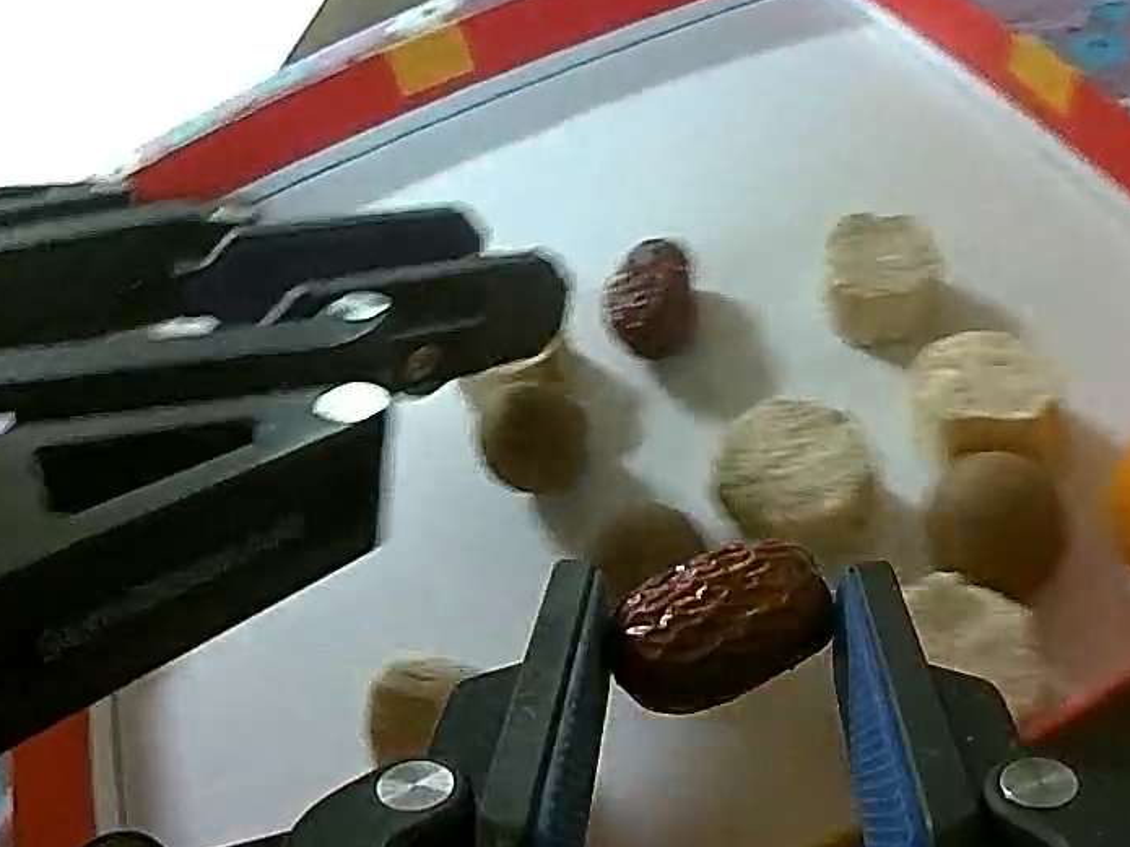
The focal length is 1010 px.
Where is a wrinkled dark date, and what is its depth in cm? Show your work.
Location: (716, 626)
Endpoints: (686, 563), (749, 690)
Apparent span = sqrt((749 - 686)^2 + (690 - 563)^2) = 142 px
Real span ≈ 1.7 cm
Distance = focal length * real span / apparent span = 1010 * 1.7 / 142 = 12.1 cm
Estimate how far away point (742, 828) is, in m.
0.145
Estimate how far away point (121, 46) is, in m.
2.337
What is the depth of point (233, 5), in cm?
230.9
